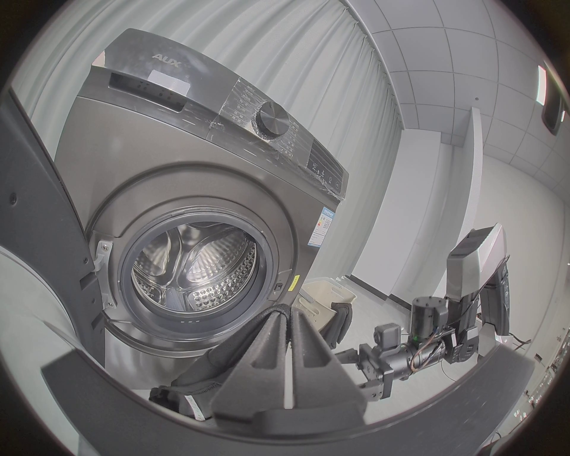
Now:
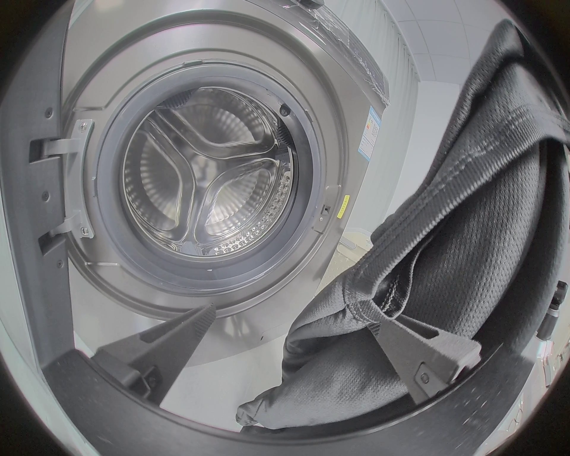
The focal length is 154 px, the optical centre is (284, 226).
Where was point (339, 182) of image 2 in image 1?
[291, 267]
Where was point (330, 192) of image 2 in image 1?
[282, 275]
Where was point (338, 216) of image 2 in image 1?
[290, 290]
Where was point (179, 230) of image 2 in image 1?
[165, 277]
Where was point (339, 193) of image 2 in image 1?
[291, 274]
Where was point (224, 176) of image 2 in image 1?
[206, 240]
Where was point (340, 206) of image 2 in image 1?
[291, 283]
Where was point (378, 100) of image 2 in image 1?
[333, 199]
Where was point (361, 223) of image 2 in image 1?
[335, 265]
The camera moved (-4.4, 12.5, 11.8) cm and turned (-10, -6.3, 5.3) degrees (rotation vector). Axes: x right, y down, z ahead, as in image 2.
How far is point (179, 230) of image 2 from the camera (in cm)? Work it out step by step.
In image 1: (165, 277)
Lens distortion: too large to triangulate
Estimated depth ≈ 42.8 cm
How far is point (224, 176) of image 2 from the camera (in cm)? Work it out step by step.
In image 1: (206, 240)
Lens distortion: too large to triangulate
Estimated depth ≈ 43.0 cm
